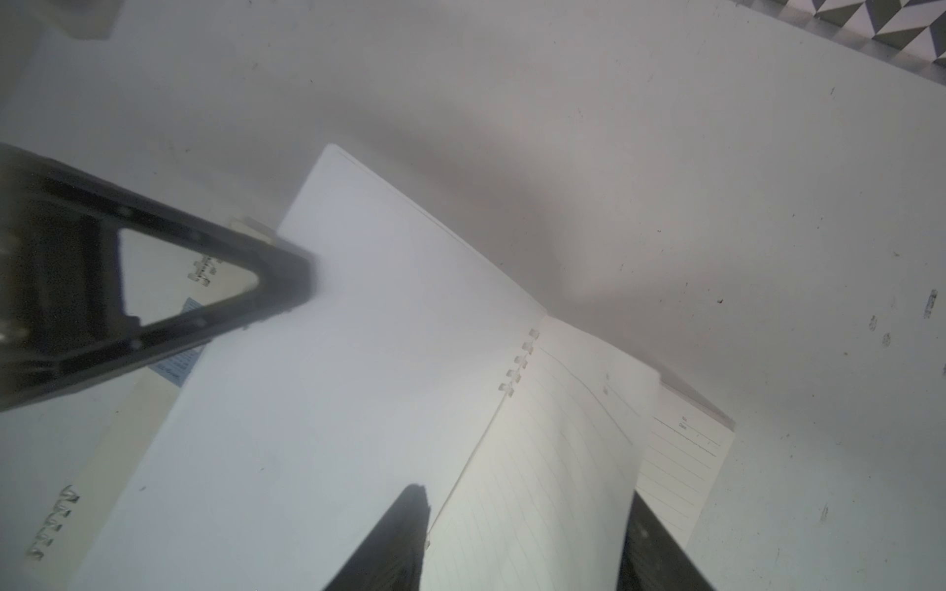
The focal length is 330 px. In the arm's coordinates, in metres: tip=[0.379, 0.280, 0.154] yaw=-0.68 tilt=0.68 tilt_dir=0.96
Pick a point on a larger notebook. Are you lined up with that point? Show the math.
Larger notebook: pixel (359, 411)
Spot straight below the gripper: (498, 434)
Error right in the picture ≈ -0.069 m
Error up in the picture ≈ 0.014 m
Picture right, in the arm's axes = (cos(yaw), sin(yaw)) = (cos(-0.68), sin(-0.68)) = (0.778, -0.629)
Picture up, in the arm's axes = (-sin(yaw), cos(yaw)) = (0.629, 0.778)
Move = error right * picture right + error up * picture up = -0.069 * (0.778, -0.629) + 0.014 * (0.629, 0.778) = (-0.045, 0.054) m
New position = tip + move = (0.379, 0.280) + (-0.045, 0.054) = (0.334, 0.334) m
Distance to move = sqrt((-0.045)^2 + 0.054^2) = 0.070 m
Lined up (within 0.02 m)? 0.070 >= 0.02, so no
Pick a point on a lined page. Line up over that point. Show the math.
Lined page: pixel (688, 446)
Spot straight below the gripper: (498, 434)
Error right in the picture ≈ 0.123 m
Error up in the picture ≈ -0.010 m
Picture right, in the arm's axes = (cos(yaw), sin(yaw)) = (cos(-0.68), sin(-0.68)) = (0.778, -0.629)
Picture up, in the arm's axes = (-sin(yaw), cos(yaw)) = (0.629, 0.778)
Move = error right * picture right + error up * picture up = 0.123 * (0.778, -0.629) + (-0.010) * (0.629, 0.778) = (0.089, -0.085) m
New position = tip + move = (0.379, 0.280) + (0.089, -0.085) = (0.468, 0.195) m
Distance to move = sqrt(0.089^2 + (-0.085)^2) = 0.123 m
Lined up already (within 0.02 m)? 0.123 >= 0.02, so no
